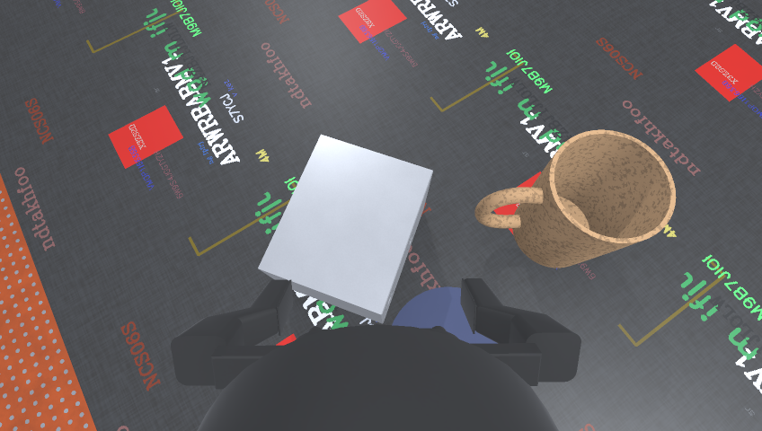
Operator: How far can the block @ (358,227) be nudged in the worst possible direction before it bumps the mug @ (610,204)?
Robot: 34mm
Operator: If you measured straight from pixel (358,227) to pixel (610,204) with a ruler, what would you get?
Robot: 180mm
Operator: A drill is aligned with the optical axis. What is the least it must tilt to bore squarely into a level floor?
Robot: 19°
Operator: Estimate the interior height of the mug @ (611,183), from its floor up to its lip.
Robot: 86mm
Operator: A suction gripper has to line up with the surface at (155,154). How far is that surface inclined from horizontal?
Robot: 0°
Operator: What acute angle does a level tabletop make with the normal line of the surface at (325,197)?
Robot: 90°
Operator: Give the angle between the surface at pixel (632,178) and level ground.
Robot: 87°
